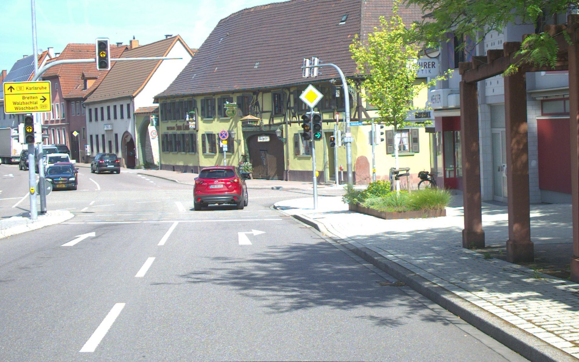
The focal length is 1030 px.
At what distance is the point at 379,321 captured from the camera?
34.1 ft

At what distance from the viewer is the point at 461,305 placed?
10.7 m

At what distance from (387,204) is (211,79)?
52.0 meters

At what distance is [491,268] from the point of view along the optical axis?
541 inches

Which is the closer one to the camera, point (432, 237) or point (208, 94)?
point (432, 237)

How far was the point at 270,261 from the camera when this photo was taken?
16778 mm

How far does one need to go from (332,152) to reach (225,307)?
5326cm

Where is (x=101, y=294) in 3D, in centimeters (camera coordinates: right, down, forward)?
(-226, 142, 1257)

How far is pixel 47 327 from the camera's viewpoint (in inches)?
386

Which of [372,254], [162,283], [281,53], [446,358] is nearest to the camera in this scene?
[446,358]

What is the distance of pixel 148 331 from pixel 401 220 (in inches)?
612

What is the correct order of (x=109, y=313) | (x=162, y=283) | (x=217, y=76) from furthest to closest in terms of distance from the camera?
(x=217, y=76) → (x=162, y=283) → (x=109, y=313)

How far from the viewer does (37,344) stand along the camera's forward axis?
8.95 meters

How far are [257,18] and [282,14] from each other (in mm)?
3249

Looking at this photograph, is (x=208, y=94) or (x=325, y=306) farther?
(x=208, y=94)

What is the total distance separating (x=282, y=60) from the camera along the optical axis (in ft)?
228

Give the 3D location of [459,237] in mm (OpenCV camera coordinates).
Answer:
(3220, 1112, 19330)

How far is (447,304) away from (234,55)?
6606 centimetres

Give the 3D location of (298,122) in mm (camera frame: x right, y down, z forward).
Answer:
(736, -3505, 66976)

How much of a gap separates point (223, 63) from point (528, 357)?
225ft

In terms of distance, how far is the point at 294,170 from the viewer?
67104 millimetres

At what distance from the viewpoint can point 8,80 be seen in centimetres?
3329

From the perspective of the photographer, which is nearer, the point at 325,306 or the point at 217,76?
the point at 325,306
